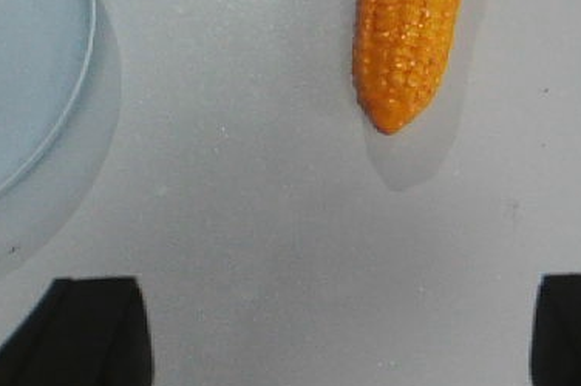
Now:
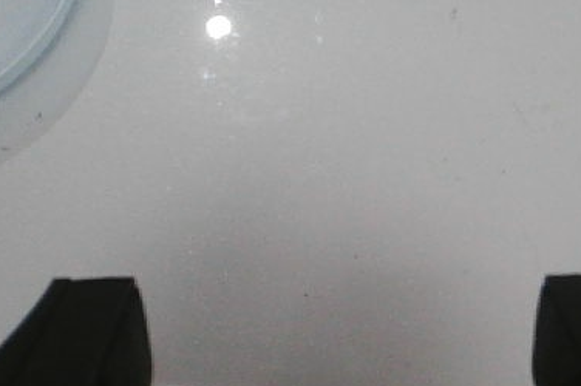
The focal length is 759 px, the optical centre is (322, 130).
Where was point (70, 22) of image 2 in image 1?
[67, 126]
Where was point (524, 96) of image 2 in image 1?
hidden
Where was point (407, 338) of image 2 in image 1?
out of view
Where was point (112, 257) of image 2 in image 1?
out of view
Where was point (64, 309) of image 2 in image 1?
on the gripper
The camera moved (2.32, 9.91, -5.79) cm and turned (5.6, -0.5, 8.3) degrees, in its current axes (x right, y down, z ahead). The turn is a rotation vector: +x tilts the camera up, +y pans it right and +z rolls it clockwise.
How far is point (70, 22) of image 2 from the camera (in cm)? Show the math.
In image 1: (67, 126)
Lens distortion: small
With the camera's turn undone = (67, 126) rotated by (-5.6, 0.5, -8.3) degrees = (80, 237)
Parallax in y = 237 − 22 = 215 px
Pixels from centre = 237 − 130 = 107 px
Depth = (focal length × move down − pixels from centre × move ahead) ÷ parallax = (759 × 9.91 − 107 × (-5.79)) ÷ 215 = (7521.69 − (-619.53)) ÷ 215 = 8141.22 ÷ 215 = 37.9 cm
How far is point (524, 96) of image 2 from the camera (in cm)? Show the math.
In image 1: hidden, so can't triangulate
Depth by eye ≈ 34.3 cm
